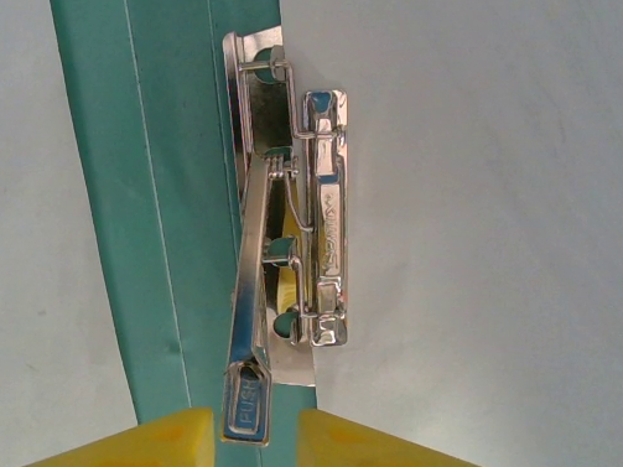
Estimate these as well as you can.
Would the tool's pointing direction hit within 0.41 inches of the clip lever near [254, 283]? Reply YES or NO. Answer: NO
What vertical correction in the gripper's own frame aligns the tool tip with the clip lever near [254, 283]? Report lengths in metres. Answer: up: 0.02
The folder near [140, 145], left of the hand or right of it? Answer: left
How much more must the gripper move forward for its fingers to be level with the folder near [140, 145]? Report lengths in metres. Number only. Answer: 0.06
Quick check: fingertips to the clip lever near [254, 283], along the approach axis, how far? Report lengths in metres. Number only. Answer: 0.02
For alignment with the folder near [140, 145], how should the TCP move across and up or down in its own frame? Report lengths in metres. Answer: left: 0.03, then up: 0.04
